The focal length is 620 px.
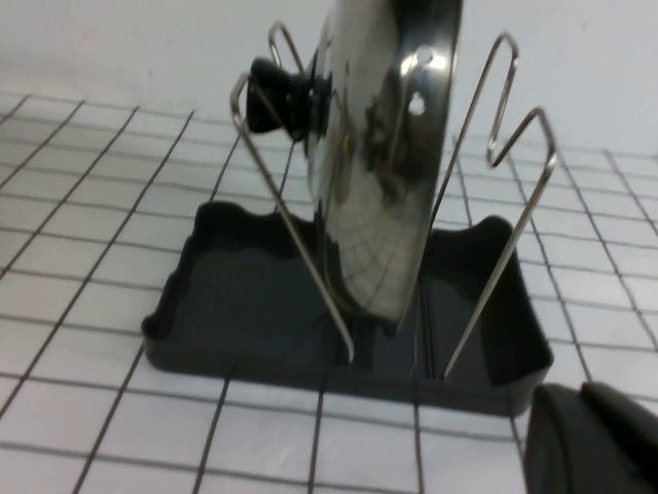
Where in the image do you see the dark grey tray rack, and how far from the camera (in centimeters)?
(258, 298), 36.8 centimeters

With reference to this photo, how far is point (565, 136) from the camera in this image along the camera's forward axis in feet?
1.795

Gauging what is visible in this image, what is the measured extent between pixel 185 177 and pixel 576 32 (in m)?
0.312

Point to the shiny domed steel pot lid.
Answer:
[382, 154]

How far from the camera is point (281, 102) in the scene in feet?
0.864

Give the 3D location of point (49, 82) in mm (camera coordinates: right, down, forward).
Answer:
(-235, -151, 534)

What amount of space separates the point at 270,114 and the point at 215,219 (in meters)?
0.152

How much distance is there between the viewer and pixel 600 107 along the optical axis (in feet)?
1.685

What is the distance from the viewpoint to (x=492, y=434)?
0.305 m

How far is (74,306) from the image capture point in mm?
346

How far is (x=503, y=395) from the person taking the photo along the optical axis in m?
0.307

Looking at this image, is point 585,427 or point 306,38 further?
point 306,38

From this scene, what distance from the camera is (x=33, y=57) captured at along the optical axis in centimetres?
52.1

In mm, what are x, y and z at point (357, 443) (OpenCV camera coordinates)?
(14, 85, 292)

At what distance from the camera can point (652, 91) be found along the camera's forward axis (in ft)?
1.642

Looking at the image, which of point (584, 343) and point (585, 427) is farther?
point (584, 343)

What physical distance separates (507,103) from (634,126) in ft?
0.367

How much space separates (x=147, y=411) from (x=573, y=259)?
0.300m

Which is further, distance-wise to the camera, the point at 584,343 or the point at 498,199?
the point at 498,199
